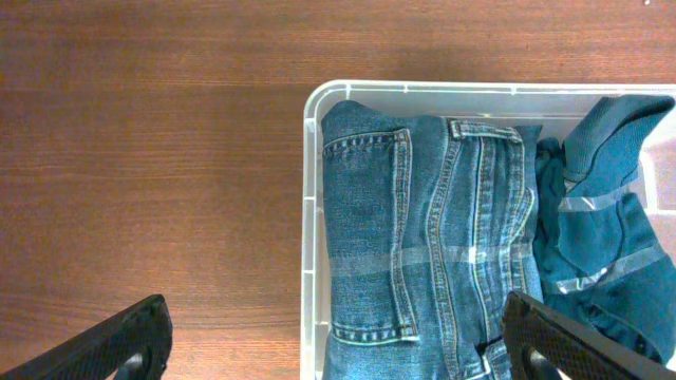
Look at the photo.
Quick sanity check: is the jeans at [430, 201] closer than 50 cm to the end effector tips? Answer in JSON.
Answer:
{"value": true}
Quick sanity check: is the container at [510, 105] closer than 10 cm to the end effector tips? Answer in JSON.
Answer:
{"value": false}
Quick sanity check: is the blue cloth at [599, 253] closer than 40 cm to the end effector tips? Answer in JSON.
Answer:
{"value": true}
